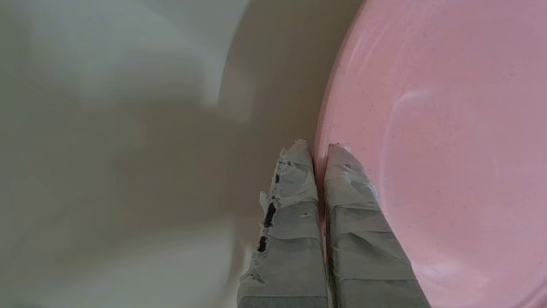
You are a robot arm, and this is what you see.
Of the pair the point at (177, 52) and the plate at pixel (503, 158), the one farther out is the plate at pixel (503, 158).
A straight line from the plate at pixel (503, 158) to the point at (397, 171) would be 61 mm long.
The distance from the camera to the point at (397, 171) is 174 mm.
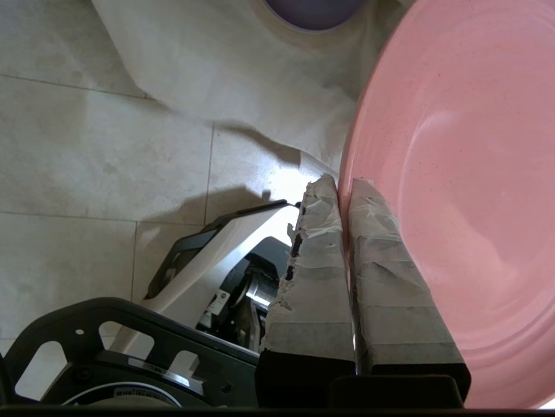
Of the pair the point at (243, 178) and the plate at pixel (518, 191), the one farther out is the point at (243, 178).
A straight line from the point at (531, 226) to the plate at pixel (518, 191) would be 22 mm long.
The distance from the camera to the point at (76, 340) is 236 mm.
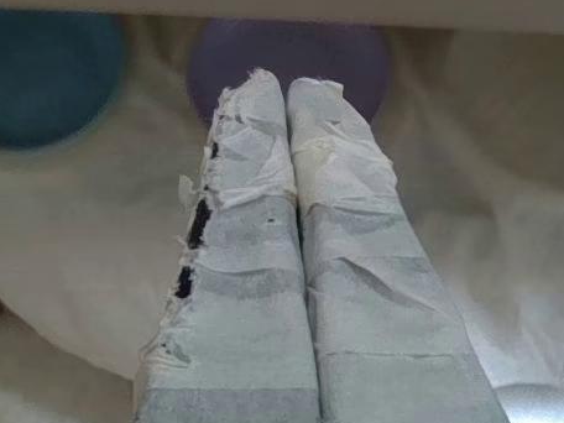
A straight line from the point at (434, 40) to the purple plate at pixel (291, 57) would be 147 mm long.
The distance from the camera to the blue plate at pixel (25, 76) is 799 mm.
